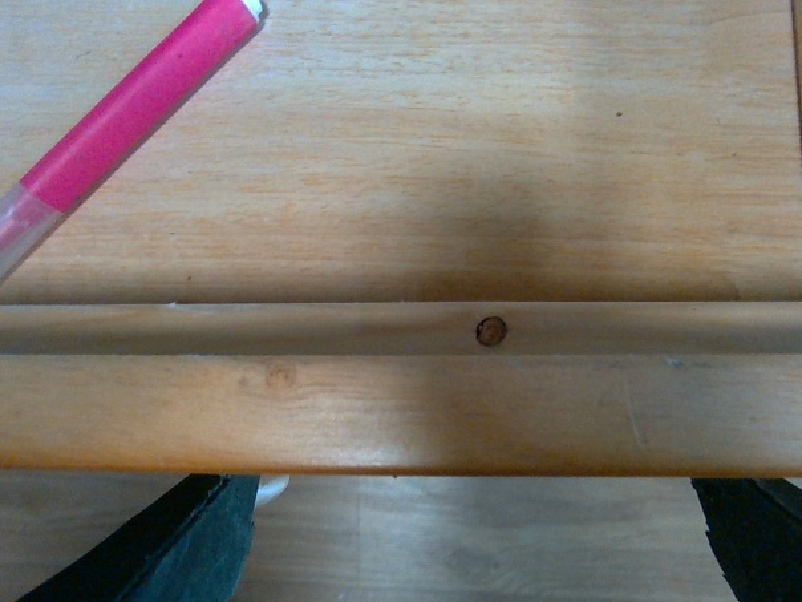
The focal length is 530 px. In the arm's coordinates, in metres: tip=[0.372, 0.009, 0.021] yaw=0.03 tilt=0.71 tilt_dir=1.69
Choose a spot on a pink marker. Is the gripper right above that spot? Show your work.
Pink marker: at (63, 180)
Spot straight below the gripper: (463, 444)
Error right in the picture ≈ -0.109 m
Error up in the picture ≈ 0.067 m
Picture right, in the arm's axes = (cos(yaw), sin(yaw)) = (cos(0.03), sin(0.03)) = (1.000, 0.030)
Picture up, in the arm's axes = (-sin(yaw), cos(yaw)) = (-0.030, 1.000)
Move = error right × picture right + error up × picture up = -0.109 × (1.000, 0.030) + 0.067 × (-0.030, 1.000) = (-0.111, 0.064) m
New position = tip + move = (0.372, 0.009) + (-0.111, 0.064) = (0.261, 0.073) m
Distance to move = √((-0.111)² + 0.064²) = 0.128 m
Lined up (within 0.02 m)? 0.128 ≥ 0.02, so no
